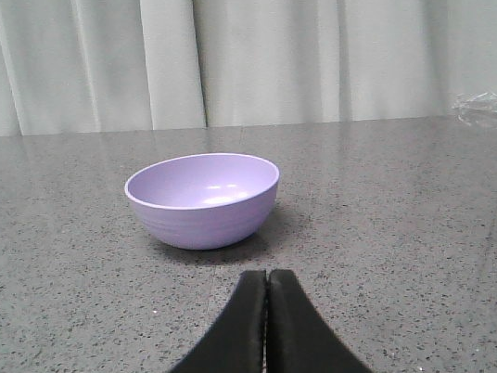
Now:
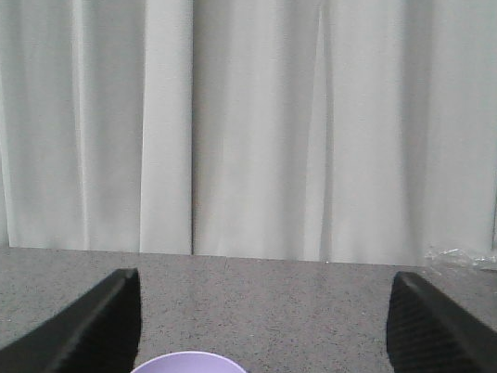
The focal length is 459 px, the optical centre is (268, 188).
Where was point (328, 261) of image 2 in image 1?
[350, 120]
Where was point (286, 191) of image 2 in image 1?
[298, 48]
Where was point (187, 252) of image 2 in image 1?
[201, 125]
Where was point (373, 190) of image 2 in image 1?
[391, 36]
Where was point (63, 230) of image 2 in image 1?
[73, 115]
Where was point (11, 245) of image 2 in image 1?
[23, 133]
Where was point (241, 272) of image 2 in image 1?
[258, 134]
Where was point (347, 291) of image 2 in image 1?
[370, 136]
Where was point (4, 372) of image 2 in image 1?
on the gripper
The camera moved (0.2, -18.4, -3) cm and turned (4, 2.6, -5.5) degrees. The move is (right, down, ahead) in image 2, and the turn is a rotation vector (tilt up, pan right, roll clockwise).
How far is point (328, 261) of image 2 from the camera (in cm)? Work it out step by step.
Match in image 1: (350, 120)
Lens distortion: small
Corrected for the turn = (350, 120) rotated by (-4, -2.6, 5.5) degrees = (333, 160)
Shift in y = 160 - 261 = -101 px
Pixels from centre = 160 - 188 = -28 px
Depth = (focal length * move down - pixels from centre * move ahead) / shift = (459 * (-18.4) - (-28) * (-3)) / (-101) = (-8445.6 - 84) / (-101) = -8529.6 / (-101) = 84.5 cm
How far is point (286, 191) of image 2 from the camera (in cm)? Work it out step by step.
Match in image 1: (298, 48)
Lens distortion: small
Corrected for the turn = (298, 48) rotated by (-4, -2.6, 5.5) degrees = (288, 85)
Shift in y = 85 - 191 = -106 px
Pixels from centre = 85 - 188 = -103 px
Depth = (focal length * move down - pixels from centre * move ahead) / shift = (459 * (-18.4) - (-103) * (-3)) / (-106) = (-8445.6 - 309) / (-106) = -8754.6 / (-106) = 82.6 cm
